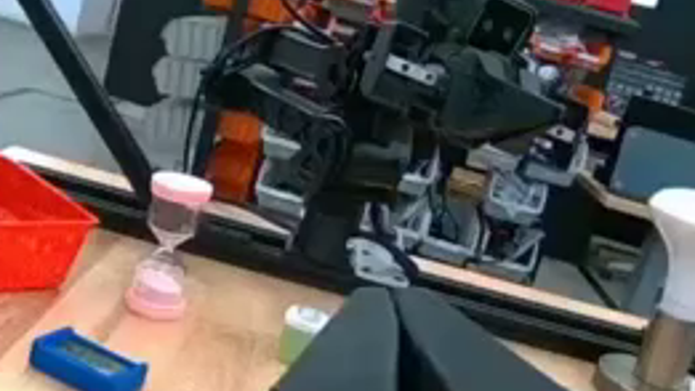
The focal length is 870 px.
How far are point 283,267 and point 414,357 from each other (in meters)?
0.69

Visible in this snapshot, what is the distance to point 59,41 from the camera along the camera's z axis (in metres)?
0.72

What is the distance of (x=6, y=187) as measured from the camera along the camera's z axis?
669 mm

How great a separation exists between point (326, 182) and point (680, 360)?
32.2 cm

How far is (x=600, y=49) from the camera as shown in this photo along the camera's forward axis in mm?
2309

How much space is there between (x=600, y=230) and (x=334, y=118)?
10.272 ft

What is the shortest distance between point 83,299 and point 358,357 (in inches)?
22.27

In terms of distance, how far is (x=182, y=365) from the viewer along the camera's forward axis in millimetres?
557

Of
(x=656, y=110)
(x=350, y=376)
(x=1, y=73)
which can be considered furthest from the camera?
(x=1, y=73)

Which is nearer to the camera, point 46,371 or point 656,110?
point 46,371

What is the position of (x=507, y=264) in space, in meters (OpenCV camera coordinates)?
(0.430, 0.187, 2.375)

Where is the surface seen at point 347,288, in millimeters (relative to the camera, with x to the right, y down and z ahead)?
(-1, 83, 777)

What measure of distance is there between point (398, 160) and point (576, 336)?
0.748ft

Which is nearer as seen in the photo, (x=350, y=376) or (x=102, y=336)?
(x=350, y=376)

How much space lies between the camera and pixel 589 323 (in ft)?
2.72

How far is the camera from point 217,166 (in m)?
2.70

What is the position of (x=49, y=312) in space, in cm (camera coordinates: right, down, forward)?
(-20.2, 7.9, 57.3)

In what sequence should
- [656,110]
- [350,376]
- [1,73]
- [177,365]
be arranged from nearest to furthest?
[350,376] < [177,365] < [656,110] < [1,73]

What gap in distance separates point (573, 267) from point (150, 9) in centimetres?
240.4

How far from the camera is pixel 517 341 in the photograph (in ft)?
2.54

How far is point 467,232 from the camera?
2.40 meters

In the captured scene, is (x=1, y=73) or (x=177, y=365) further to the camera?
(x=1, y=73)

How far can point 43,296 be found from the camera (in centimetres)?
59.8
